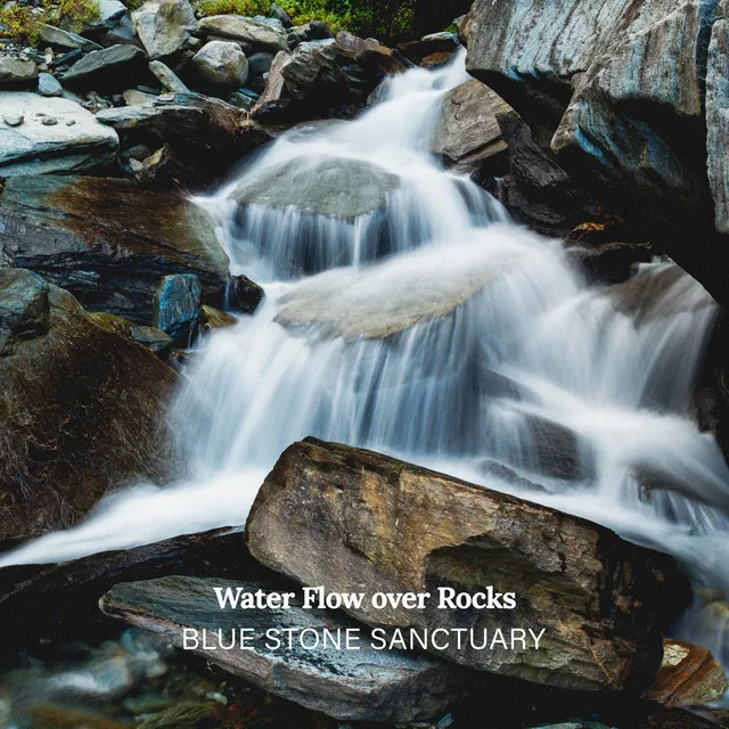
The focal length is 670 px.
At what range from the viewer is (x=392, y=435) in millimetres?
6070

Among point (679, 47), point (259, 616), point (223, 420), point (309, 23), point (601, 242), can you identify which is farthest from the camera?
point (309, 23)

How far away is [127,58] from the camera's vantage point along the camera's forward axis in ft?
38.2

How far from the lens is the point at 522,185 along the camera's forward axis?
28.7 feet

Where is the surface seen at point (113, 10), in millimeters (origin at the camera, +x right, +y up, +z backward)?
(-4998, 7037, -13297)

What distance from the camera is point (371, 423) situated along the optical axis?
6.16 meters

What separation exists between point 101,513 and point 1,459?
787mm

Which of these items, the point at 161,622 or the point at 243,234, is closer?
the point at 161,622

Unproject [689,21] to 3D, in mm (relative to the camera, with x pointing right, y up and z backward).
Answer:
(1476, 1559, -3033)

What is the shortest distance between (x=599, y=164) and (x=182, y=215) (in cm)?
595

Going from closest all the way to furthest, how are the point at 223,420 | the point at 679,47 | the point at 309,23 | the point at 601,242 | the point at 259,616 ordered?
the point at 679,47 < the point at 259,616 < the point at 223,420 < the point at 601,242 < the point at 309,23

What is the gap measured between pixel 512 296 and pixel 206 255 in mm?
3507

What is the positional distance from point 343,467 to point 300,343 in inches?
125

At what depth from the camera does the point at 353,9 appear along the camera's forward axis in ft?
56.1

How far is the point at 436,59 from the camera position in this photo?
45.6 ft

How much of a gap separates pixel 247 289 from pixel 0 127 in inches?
164

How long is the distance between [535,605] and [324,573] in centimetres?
115

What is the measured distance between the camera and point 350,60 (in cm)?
1271

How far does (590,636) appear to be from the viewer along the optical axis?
339 cm

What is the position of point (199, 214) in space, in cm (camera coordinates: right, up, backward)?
(-216, 197, -878)

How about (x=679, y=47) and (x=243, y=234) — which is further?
(x=243, y=234)

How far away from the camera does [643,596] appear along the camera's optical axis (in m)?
3.65

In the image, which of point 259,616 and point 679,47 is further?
point 259,616
